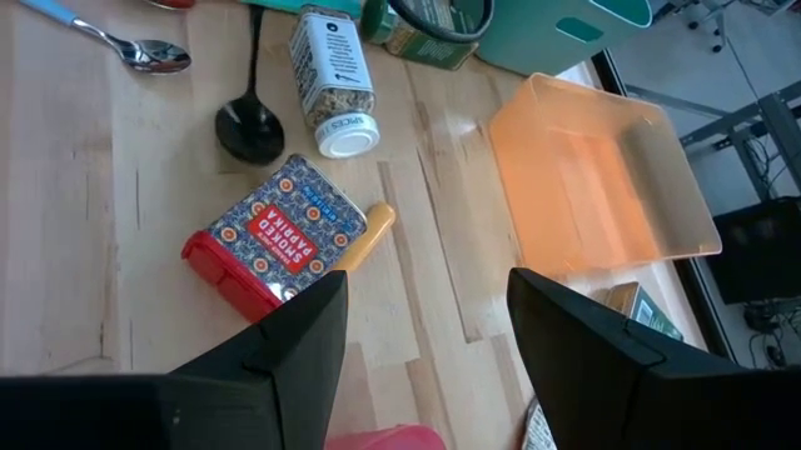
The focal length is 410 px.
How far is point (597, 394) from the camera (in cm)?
6.9
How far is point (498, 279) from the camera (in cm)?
35.8
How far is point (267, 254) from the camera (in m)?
0.218
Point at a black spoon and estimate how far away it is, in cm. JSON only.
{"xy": [248, 126], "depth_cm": 26.0}
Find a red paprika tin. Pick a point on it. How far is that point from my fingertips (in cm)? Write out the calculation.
Where the fingertips would meet: at (438, 292), depth ≈ 10.9 cm
Red paprika tin: at (268, 249), depth ≈ 22.0 cm
Forward = object depth - fingertip depth = 22.0 - 10.9 = 11.1 cm
Right of the fingertips ≈ -8.0 cm
Down from the fingertips ≈ -0.4 cm
Distance = √(forward² + right² + down²) = √(11.1² + (-8.0)² + (-0.4)²) = 13.7 cm
